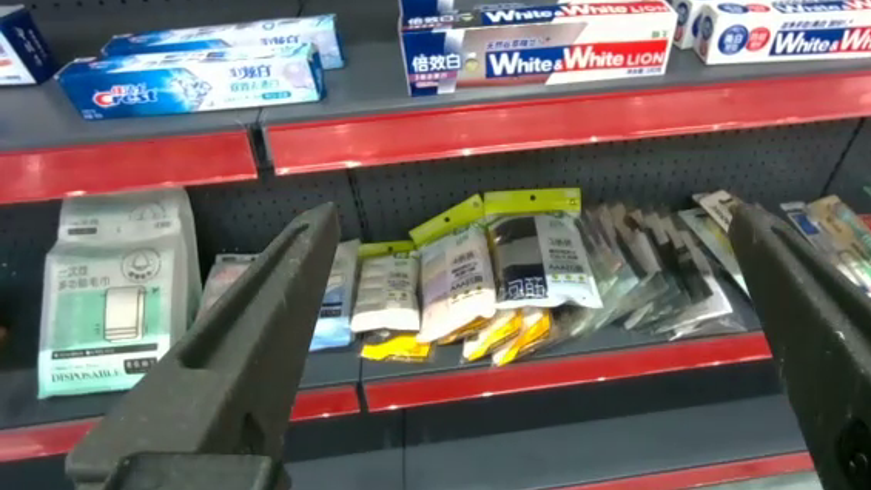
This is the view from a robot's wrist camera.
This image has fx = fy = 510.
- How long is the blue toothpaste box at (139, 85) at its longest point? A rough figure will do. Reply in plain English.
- Based on the photo, the length of the blue toothpaste box at (139, 85) is estimated at 202 millimeters.
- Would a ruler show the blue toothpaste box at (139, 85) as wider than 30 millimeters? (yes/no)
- yes
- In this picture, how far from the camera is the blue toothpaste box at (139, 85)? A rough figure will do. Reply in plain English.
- The blue toothpaste box at (139, 85) appears at a camera distance of 413 millimeters.
